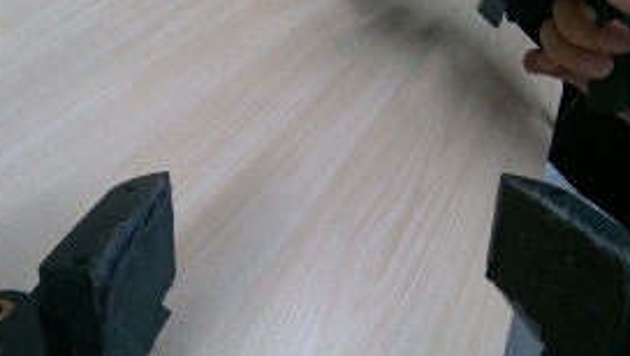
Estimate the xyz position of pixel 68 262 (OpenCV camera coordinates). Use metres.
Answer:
(-0.031, 0.011, 0.062)

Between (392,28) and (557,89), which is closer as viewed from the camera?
(392,28)

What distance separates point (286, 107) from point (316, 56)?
4.2cm

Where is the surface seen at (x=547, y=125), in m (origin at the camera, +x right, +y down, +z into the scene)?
(0.158, -0.035, 0.348)

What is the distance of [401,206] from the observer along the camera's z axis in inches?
8.84

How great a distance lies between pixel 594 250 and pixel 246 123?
0.142m

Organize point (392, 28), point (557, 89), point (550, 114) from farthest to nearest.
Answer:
point (557, 89)
point (550, 114)
point (392, 28)

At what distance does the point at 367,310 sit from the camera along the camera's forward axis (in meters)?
0.186

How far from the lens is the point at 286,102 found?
0.702ft

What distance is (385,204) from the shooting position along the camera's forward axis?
21.9cm

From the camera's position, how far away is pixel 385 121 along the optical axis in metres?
0.248

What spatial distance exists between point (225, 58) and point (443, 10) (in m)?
0.197

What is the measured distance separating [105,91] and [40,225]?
53 mm

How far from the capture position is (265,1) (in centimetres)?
23.9

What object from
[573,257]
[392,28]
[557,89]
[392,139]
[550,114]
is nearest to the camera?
[573,257]

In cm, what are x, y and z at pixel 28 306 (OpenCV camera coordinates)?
(-3.5, 1.6, 6.0)

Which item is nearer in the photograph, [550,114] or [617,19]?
[617,19]

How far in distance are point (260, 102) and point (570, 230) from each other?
0.145 metres

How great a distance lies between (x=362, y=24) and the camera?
0.279m

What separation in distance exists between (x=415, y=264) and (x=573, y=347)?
0.436ft

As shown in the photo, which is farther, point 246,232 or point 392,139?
point 392,139

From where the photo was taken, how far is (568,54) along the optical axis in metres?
0.271

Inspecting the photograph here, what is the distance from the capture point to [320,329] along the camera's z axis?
171 millimetres
